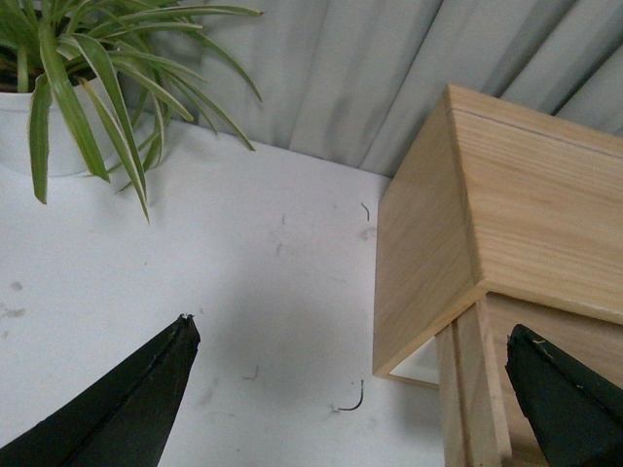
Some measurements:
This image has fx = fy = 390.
- the potted spider plant located at 65,49 lateral side relative to the gripper: left
- the potted spider plant located at 65,49 axial distance ahead of gripper: 31.7 cm
